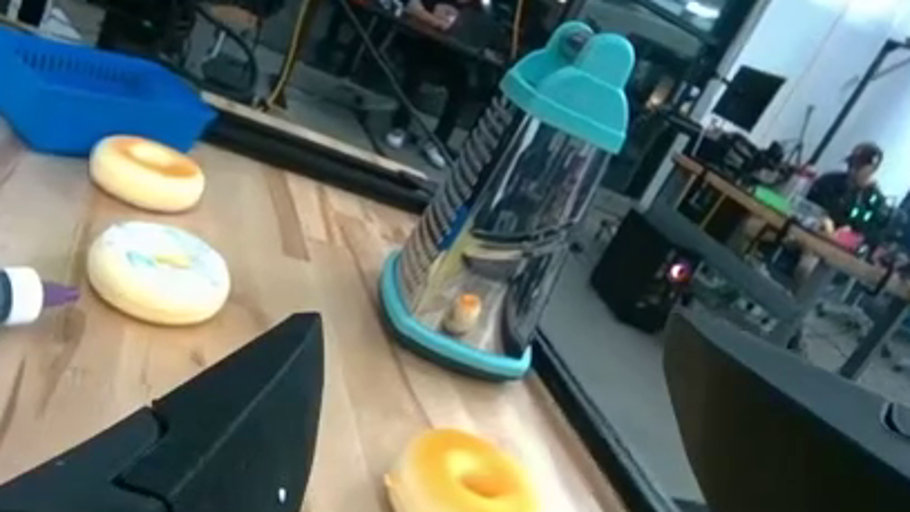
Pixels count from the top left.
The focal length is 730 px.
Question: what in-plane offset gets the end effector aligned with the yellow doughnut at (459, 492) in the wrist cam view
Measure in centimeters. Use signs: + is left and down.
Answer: (0.2, 19.0)

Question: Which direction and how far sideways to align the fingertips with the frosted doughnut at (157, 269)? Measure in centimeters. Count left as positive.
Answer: 17.2

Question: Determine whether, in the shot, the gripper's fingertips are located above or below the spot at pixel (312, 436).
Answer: above

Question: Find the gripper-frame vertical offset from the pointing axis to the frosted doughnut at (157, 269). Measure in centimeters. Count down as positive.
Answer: 11.1

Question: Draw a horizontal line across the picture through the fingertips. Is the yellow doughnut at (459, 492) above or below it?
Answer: below

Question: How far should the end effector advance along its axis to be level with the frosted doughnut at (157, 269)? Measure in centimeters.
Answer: 28.1

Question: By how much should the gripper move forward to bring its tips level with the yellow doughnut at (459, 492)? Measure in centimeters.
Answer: 19.1

